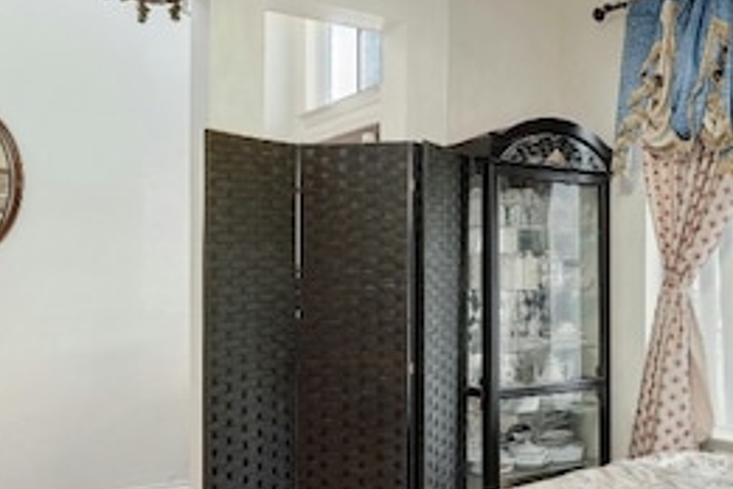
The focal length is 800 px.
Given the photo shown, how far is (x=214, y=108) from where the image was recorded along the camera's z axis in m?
3.04

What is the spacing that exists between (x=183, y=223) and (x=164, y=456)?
55.6 inches

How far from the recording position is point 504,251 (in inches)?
137

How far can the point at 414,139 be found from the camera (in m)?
3.43

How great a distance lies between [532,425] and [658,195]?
1149mm

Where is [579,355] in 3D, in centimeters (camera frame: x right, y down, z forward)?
(99, 52, 362)

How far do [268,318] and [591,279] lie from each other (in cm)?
155

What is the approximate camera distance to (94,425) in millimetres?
4482

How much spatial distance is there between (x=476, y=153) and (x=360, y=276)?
2.50 ft

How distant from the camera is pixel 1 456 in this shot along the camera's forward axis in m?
4.19

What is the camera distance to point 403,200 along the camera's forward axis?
307 cm

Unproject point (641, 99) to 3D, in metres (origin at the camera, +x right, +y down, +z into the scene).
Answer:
(1.17, -0.59, 3.44)

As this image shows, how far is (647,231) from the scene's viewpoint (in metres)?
3.52

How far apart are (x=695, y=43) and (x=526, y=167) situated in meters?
0.80

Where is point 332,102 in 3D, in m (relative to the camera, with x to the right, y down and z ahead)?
(-0.20, -0.84, 5.08)

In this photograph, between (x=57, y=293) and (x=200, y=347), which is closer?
(x=200, y=347)

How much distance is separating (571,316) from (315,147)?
1.42 metres

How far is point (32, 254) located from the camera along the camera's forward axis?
4413 millimetres

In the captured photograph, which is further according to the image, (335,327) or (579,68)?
(579,68)

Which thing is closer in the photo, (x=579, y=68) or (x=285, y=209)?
(x=285, y=209)

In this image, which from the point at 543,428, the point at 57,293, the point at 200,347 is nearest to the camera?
the point at 200,347

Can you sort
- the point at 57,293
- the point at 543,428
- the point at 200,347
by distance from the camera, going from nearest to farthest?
the point at 200,347
the point at 543,428
the point at 57,293

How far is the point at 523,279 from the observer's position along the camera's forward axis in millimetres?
3516
